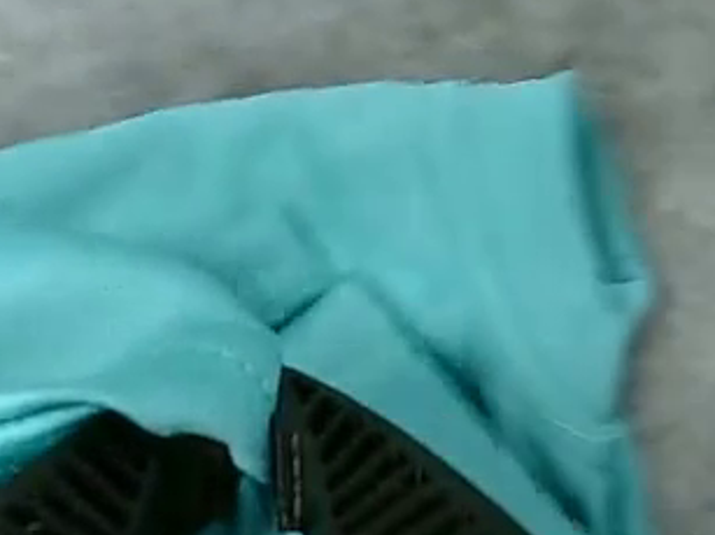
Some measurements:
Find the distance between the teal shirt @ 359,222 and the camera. 194 millimeters
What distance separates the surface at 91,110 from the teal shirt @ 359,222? 68 millimeters
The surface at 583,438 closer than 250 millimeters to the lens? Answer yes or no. yes
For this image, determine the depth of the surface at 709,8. 235 millimeters
